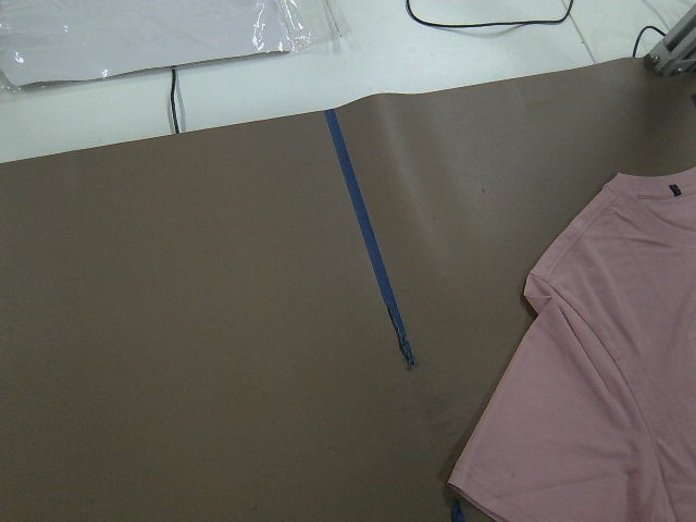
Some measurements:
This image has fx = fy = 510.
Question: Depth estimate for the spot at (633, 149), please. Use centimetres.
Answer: about 51.4 centimetres

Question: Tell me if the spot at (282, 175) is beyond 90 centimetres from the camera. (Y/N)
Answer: N

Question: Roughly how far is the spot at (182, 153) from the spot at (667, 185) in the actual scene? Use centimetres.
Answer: about 47.0 centimetres

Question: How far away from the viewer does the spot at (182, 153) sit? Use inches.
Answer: about 17.8 inches

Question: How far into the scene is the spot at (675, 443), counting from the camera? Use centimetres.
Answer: about 41.5 centimetres

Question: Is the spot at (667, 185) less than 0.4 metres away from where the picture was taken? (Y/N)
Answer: N

